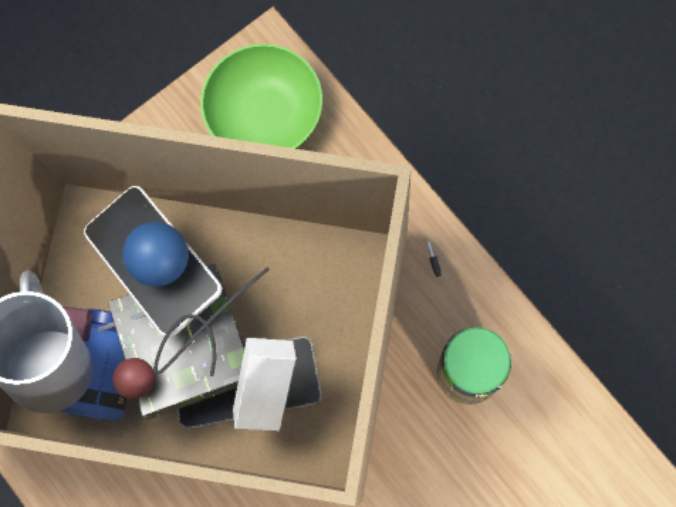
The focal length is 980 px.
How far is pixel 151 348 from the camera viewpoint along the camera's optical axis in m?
0.981

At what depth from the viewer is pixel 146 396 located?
3.171 feet

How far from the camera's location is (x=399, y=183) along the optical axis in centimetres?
87.4

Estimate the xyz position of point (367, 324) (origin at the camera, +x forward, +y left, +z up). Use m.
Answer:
(1.066, -0.032, -0.077)

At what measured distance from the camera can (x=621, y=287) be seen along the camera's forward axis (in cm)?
177.6

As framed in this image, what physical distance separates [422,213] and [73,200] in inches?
15.48

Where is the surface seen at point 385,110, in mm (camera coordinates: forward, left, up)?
(1880, -91, 274)

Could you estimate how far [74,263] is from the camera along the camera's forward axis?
1100mm

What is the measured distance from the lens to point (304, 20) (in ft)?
6.337

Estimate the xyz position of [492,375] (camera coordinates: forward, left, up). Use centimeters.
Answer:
(93.5, -14.8, -11.7)

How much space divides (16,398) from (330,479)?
32.8 cm

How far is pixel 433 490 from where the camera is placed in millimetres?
1024

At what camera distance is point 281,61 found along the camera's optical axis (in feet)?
3.684

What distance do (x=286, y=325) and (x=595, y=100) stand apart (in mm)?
1031

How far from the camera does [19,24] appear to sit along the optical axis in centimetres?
196.1
